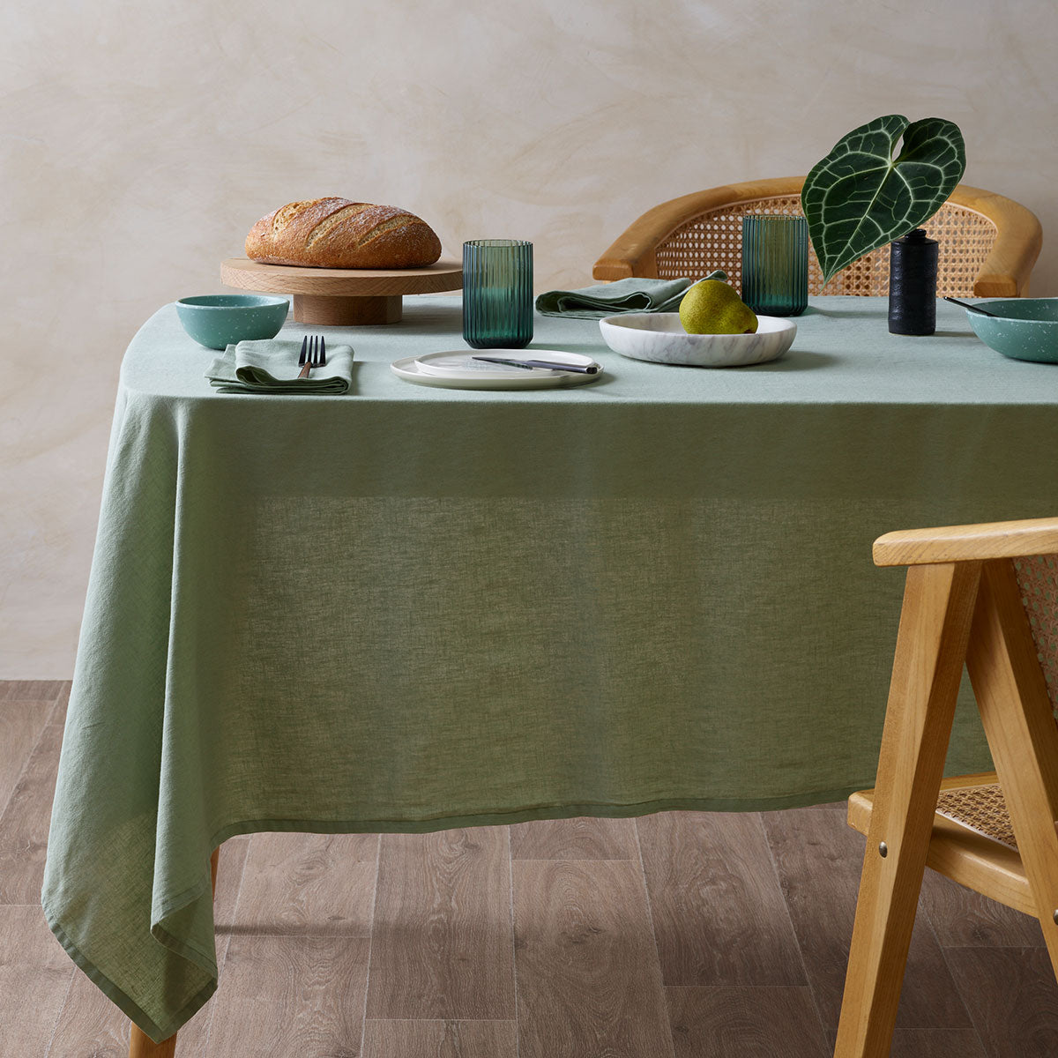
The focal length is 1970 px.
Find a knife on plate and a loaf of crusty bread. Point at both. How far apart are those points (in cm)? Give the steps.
Knife on plate: pixel (541, 364), depth ≈ 228.9 cm
Loaf of crusty bread: pixel (342, 236), depth ≈ 266.2 cm
Gap across the image ≈ 33.6 cm
Depth gap = 266.2 − 228.9 = 37.3 cm
Straight-line distance = √(gap across the image² + depth gap²) = √(33.6² + 37.3²) = 50.2 cm
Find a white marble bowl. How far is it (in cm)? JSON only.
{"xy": [694, 346], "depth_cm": 236.0}
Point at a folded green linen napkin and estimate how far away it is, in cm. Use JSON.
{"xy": [617, 298], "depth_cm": 277.2}
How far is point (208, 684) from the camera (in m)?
2.210
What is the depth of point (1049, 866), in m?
1.982
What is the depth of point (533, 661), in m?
2.259
